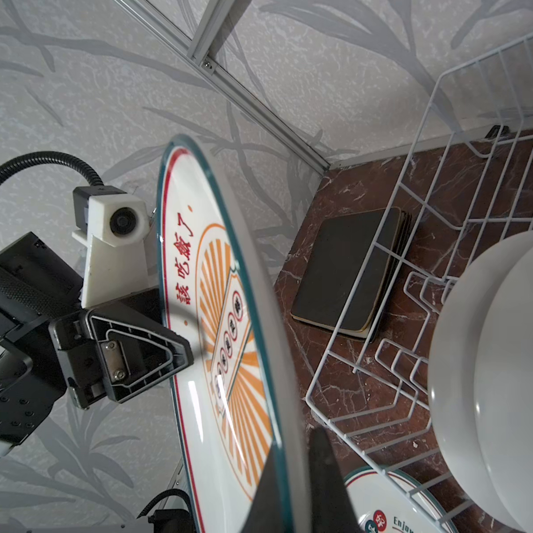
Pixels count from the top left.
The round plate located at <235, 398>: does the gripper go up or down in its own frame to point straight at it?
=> down
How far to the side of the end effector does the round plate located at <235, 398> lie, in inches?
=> left by 1.2 in
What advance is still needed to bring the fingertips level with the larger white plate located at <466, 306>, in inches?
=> 3.9 in
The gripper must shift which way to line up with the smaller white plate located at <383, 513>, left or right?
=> right
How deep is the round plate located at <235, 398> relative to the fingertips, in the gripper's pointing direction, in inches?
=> 1.9 in
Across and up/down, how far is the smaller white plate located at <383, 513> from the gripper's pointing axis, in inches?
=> right by 4.0 in, down by 12.0 in
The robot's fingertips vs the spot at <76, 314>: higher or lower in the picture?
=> lower
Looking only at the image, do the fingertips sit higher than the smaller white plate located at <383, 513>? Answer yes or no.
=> yes
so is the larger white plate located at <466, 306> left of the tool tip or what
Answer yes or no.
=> no
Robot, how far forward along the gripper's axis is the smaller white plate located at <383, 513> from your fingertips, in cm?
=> 12.7 cm
